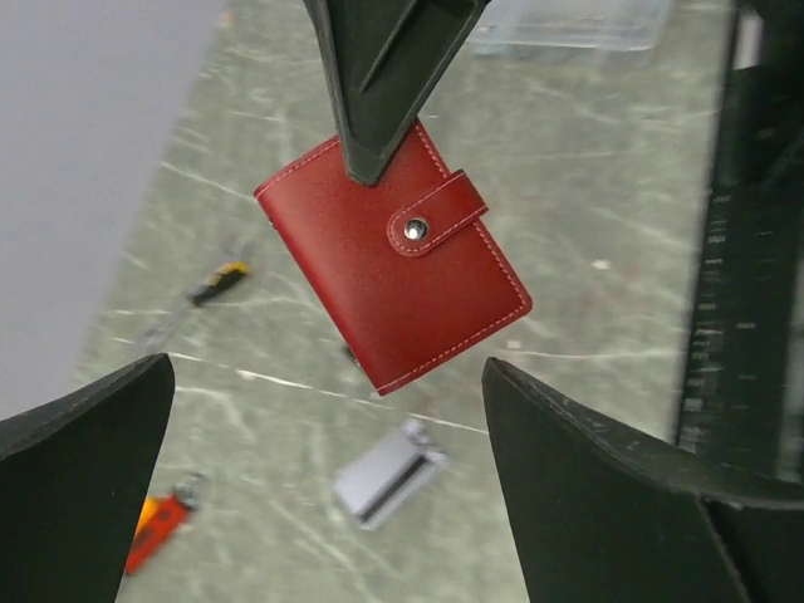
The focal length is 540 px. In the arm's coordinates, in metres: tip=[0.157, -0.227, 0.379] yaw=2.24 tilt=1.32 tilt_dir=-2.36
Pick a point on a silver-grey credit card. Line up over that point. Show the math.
Silver-grey credit card: pixel (388, 471)
Spot straight below the gripper: (517, 485)
Offset right in the image ≈ -0.115 m
Offset up in the image ≈ 0.016 m
Image right, in the arm's axes = (cos(yaw), sin(yaw)) = (cos(2.24), sin(2.24)) = (-0.620, 0.784)
Image up, in the arm's axes = (-sin(yaw), cos(yaw)) = (-0.784, -0.620)
Move = offset right × image right + offset up × image up = -0.115 × (-0.620, 0.784) + 0.016 × (-0.784, -0.620) = (0.059, -0.100) m
New position = tip + move = (0.157, -0.227) + (0.059, -0.100) = (0.216, -0.327) m
Distance to move = √(0.059² + (-0.100)²) = 0.116 m
Lined up before the move (within 0.02 m)? 0.116 ≥ 0.02, so no
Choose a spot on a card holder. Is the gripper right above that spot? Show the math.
Card holder: pixel (395, 270)
Spot straight below the gripper: (517, 485)
Offset right in the image ≈ 0.000 m
Offset up in the image ≈ 0.059 m
Image right, in the arm's axes = (cos(yaw), sin(yaw)) = (cos(2.24), sin(2.24)) = (-0.620, 0.784)
Image up, in the arm's axes = (-sin(yaw), cos(yaw)) = (-0.784, -0.620)
Move = offset right × image right + offset up × image up = 0.000 × (-0.620, 0.784) + 0.059 × (-0.784, -0.620) = (-0.046, -0.037) m
New position = tip + move = (0.157, -0.227) + (-0.046, -0.037) = (0.111, -0.264) m
Distance to move = √((-0.046)² + (-0.037)²) = 0.059 m
Lined up (within 0.02 m)? 0.059 ≥ 0.02, so no
